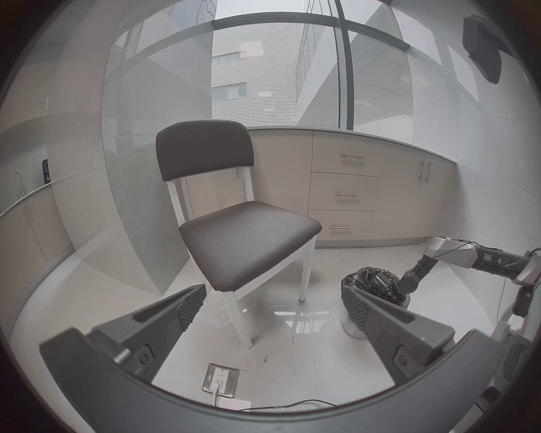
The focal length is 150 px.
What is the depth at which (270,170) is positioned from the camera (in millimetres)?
782

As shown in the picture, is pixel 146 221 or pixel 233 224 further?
pixel 146 221

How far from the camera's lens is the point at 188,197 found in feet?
2.810

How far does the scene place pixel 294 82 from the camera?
37.37 inches

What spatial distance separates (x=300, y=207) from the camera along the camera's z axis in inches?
34.02

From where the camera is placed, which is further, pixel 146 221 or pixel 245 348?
pixel 146 221

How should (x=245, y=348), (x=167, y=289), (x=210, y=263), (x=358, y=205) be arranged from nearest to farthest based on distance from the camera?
(x=210, y=263), (x=245, y=348), (x=167, y=289), (x=358, y=205)

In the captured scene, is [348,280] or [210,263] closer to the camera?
[210,263]

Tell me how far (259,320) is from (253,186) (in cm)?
68.6

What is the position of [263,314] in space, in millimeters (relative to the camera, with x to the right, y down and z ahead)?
(-33, 453, 596)

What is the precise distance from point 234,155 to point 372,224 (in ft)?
3.149

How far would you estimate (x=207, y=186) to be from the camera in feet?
2.733

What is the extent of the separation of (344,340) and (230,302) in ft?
1.766

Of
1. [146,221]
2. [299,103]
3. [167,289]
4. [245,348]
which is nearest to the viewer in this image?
[245,348]

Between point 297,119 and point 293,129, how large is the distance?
568 mm

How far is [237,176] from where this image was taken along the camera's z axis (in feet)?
2.641

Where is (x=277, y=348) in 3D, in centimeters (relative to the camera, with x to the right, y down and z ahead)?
(2.9, 51.9, 45.3)

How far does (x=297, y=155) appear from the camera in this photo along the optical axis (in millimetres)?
735

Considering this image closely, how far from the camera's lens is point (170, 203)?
744mm

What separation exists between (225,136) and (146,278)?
77.4cm

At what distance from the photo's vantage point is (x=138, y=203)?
0.509 metres

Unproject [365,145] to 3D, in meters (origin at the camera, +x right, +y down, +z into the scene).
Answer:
(0.528, -0.394, 0.671)

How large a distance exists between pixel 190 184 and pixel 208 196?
13.4cm
